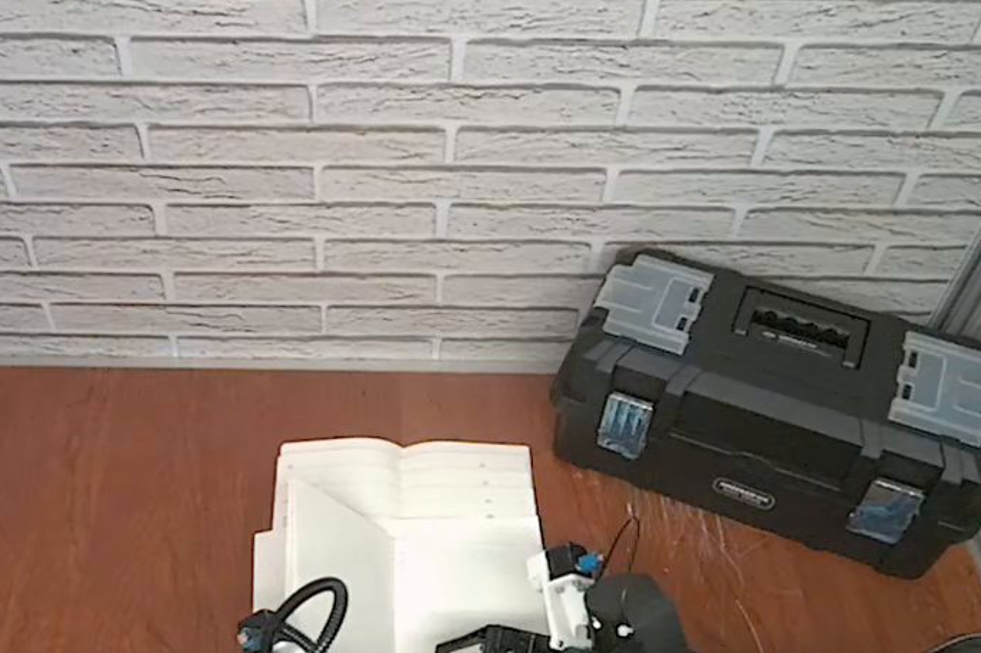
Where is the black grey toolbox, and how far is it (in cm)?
(859, 438), 94.6 cm
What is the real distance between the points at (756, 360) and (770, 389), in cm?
3.7
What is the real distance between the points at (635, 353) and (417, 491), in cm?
26.8
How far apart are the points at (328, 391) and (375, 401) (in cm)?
5.7
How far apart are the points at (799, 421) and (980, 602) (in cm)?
28.5
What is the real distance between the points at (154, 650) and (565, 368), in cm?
50.0
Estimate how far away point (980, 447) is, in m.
0.931
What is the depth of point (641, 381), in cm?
100.5
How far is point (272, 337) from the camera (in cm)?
124.2
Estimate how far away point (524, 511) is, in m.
1.085
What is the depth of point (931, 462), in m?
0.929
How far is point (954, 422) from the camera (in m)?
0.945
